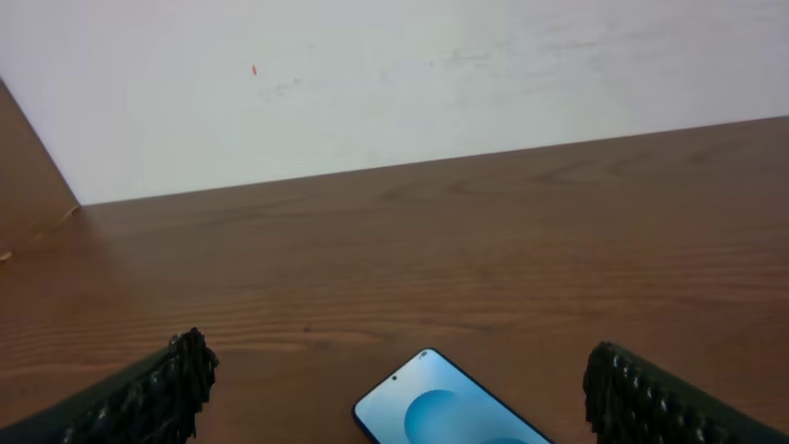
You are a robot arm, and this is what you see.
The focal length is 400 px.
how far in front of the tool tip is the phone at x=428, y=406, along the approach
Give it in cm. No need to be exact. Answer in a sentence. Depth-wise, along the approach, the phone at x=428, y=406 lies in front of the fingers by 11 centimeters.
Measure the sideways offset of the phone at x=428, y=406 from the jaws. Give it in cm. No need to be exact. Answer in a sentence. Laterally, the phone at x=428, y=406 lies away from the gripper tips by 2 centimeters to the right.
